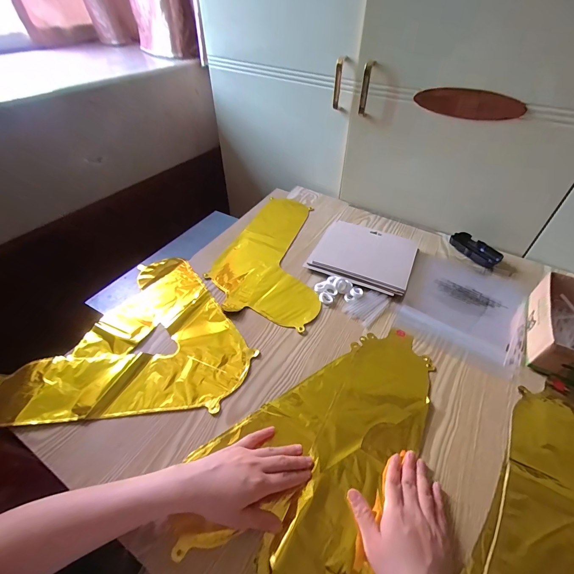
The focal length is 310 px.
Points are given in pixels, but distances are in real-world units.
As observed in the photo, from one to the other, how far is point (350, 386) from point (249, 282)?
288 mm

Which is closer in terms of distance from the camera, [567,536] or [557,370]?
[567,536]

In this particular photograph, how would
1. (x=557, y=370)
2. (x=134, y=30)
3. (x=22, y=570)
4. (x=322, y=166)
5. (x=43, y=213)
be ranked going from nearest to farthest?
1. (x=22, y=570)
2. (x=557, y=370)
3. (x=43, y=213)
4. (x=322, y=166)
5. (x=134, y=30)

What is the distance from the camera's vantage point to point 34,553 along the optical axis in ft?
0.931

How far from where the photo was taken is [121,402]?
17.94 inches

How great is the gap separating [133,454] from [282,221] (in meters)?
0.578

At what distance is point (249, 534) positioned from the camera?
1.158 ft

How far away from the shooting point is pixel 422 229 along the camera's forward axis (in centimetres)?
78.6

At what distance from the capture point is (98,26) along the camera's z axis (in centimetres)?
132.4

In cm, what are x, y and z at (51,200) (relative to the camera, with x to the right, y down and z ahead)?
(-68.5, -25.1, 89.7)

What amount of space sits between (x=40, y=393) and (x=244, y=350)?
0.311 meters

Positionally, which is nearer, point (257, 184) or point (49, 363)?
point (49, 363)

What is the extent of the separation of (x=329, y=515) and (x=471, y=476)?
19.1cm

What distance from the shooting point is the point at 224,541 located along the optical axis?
35.0cm

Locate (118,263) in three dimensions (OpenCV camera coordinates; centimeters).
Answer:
(-58.2, -8.1, 106.5)

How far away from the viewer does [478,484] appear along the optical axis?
0.388m

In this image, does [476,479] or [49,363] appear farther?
[49,363]

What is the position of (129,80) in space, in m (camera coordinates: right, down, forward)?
(-0.471, -0.615, 0.920)

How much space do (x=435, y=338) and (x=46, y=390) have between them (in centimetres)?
63.6

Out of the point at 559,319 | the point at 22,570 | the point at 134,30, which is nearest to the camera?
the point at 22,570

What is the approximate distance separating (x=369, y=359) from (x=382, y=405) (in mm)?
78

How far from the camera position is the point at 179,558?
0.334 metres

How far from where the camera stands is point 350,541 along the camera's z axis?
1.130 feet
